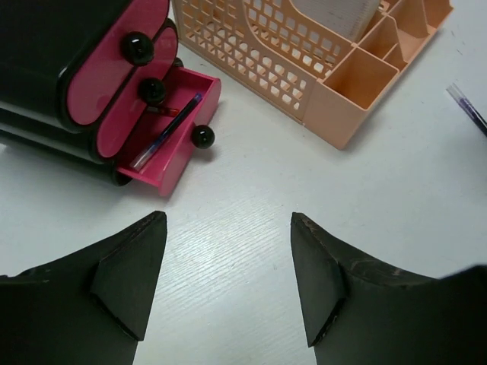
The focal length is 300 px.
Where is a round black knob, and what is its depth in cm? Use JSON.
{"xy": [135, 46], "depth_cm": 27.0}
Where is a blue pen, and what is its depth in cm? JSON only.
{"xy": [138, 163], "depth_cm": 37.5}
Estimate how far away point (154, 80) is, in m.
0.324
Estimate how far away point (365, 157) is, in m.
0.411
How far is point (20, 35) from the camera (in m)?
0.242
